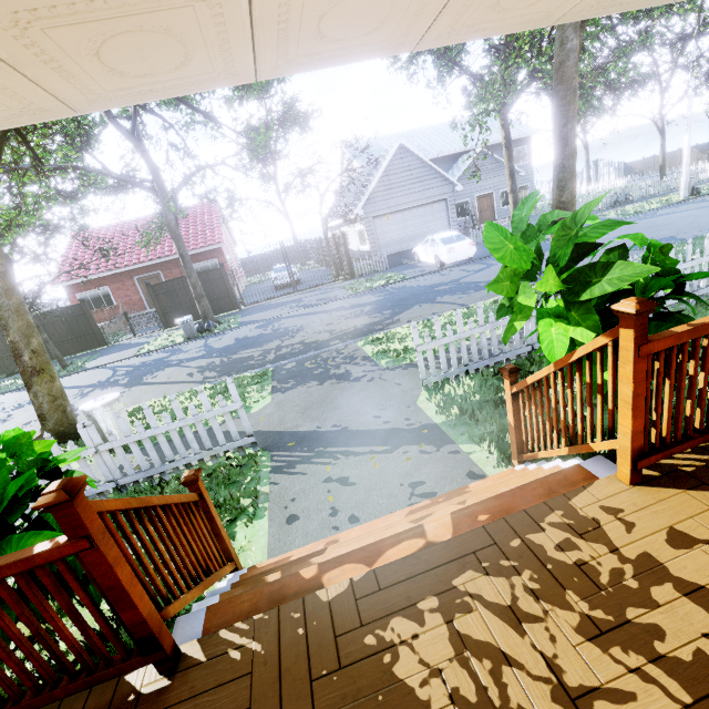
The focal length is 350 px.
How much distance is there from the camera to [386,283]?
1727 centimetres

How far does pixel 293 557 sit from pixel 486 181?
30.9 meters

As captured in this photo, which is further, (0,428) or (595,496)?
(0,428)

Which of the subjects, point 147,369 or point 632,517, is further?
point 147,369

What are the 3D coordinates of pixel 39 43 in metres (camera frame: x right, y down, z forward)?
(-1.22, -1.20, 1.37)

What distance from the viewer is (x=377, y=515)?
11.4ft

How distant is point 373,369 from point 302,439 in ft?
8.06

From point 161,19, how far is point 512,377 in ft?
10.5

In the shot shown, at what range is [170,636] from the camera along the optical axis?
185 centimetres

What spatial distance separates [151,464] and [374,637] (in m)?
5.26

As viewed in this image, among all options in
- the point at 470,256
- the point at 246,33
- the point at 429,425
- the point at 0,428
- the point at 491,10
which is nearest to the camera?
the point at 246,33

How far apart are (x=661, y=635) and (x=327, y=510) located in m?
2.77

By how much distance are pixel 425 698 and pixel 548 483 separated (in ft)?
4.92

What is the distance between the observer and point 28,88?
1624 mm

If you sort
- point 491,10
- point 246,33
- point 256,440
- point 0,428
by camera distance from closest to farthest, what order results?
1. point 246,33
2. point 491,10
3. point 256,440
4. point 0,428

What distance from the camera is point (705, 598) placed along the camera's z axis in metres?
1.57

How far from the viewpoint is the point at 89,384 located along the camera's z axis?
40.3 feet

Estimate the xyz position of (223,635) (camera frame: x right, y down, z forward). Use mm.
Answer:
(-717, 1533, 1936)

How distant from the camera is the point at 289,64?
6.63ft

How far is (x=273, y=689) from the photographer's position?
164cm

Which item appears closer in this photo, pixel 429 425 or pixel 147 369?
pixel 429 425

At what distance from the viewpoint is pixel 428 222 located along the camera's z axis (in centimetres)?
2253

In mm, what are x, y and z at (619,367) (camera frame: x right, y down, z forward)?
(1509, 72, 2016)
